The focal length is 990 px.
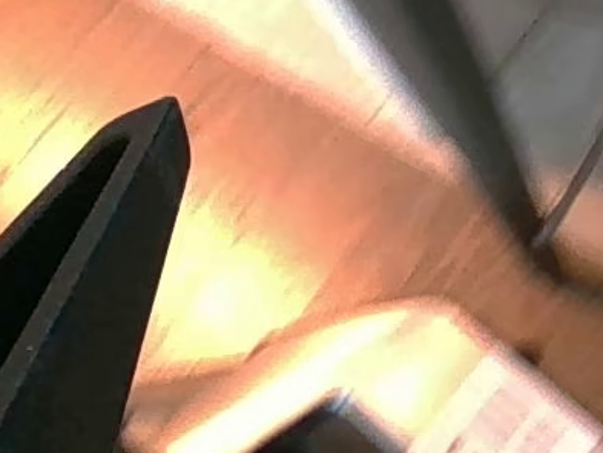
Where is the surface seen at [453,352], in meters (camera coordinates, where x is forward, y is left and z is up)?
(0.687, -0.107, -0.087)

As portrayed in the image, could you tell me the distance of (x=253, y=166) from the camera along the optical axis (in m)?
1.203

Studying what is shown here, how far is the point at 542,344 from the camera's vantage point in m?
0.925

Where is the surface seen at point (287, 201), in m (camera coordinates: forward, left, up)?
(1.153, 0.011, 0.029)

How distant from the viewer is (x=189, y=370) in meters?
1.120

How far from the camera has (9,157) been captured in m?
1.428

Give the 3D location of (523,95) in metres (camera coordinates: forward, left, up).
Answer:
(1.060, -0.245, 0.144)

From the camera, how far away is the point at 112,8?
1472 millimetres

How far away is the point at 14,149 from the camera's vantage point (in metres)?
1.431

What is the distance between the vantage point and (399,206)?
3.523ft

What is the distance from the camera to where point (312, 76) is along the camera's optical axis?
4.011 feet

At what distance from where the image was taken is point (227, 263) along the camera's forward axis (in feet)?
3.799
